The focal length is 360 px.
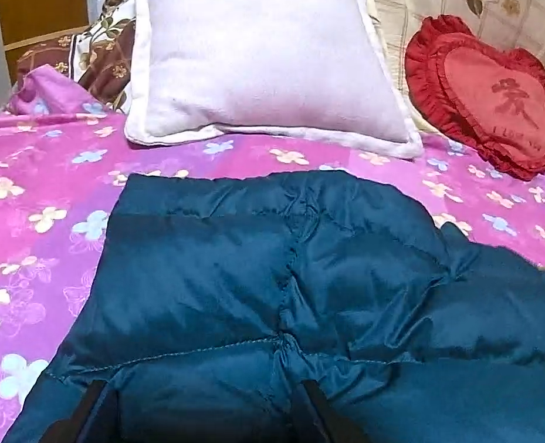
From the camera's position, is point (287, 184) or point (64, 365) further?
point (287, 184)

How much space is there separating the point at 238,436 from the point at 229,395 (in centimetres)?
1.4

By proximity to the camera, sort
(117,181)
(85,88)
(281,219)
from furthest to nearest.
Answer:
(85,88), (117,181), (281,219)

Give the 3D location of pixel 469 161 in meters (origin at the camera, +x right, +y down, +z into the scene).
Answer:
(0.369, -0.127, 0.601)

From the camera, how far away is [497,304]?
119mm

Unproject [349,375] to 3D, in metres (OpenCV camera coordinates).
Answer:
(0.027, 0.049, 0.110)

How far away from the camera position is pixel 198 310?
0.364 ft

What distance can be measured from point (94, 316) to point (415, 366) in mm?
112

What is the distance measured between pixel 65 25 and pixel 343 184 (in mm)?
1016

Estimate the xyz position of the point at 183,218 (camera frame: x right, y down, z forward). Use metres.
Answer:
(-0.034, -0.001, 0.135)

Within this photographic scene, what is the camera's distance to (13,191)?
0.303 metres

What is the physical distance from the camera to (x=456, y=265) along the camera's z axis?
0.136 metres

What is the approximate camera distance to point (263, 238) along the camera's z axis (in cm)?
12.4

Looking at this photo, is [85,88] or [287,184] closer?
[287,184]

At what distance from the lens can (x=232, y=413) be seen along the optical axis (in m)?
0.099

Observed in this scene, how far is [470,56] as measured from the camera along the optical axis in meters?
0.643

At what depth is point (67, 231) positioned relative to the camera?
0.264 meters

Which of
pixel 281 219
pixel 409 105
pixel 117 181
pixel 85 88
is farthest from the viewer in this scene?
pixel 409 105

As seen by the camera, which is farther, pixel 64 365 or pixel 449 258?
pixel 449 258

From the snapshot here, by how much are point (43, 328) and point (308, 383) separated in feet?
0.570

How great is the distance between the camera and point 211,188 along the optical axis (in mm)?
155

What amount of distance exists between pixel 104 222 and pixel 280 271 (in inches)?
8.28

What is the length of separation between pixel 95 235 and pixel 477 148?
0.689 m
